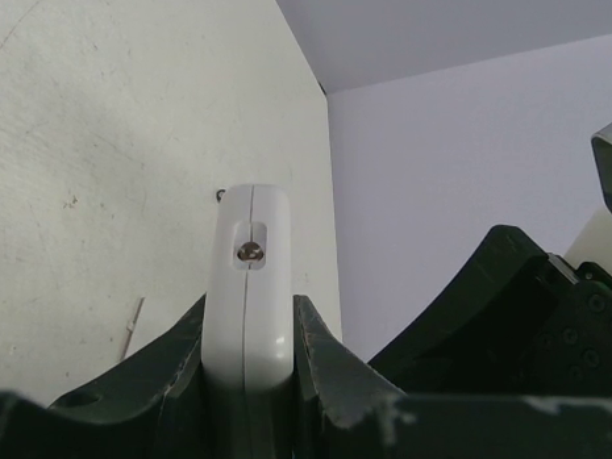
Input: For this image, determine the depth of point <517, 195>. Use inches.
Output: Close to 33.6 inches.
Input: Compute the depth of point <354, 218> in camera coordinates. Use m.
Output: Roughly 0.925 metres from the viewpoint.
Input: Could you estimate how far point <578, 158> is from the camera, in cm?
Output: Approximately 84.2 centimetres.
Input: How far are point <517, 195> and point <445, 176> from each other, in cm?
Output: approx 11.9 centimetres
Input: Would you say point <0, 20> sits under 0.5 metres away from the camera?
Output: yes
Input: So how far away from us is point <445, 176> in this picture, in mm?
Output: Approximately 901 millimetres.
